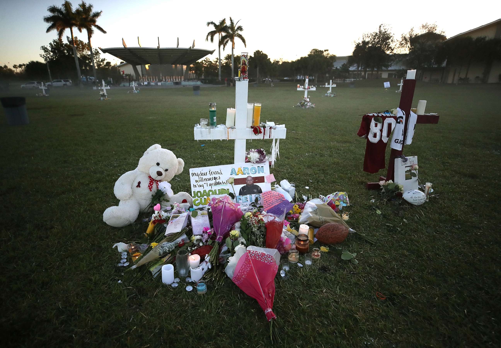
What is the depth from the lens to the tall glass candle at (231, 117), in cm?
348.2
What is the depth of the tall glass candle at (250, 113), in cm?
344.1
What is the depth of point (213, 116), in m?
3.383
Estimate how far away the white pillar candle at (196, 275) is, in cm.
248.4
